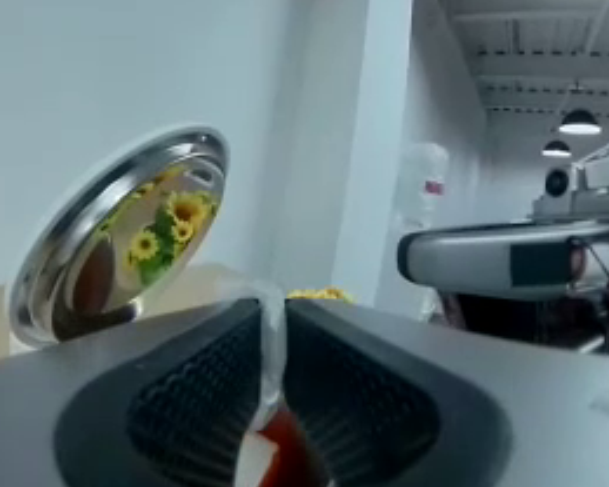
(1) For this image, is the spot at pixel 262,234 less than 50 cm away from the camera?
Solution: no
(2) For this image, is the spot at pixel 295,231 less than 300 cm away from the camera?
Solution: yes
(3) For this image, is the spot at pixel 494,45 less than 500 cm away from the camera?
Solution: yes
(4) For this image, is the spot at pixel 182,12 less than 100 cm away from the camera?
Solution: yes
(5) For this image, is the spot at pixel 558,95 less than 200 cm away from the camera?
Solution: no
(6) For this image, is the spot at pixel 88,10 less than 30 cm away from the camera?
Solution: no
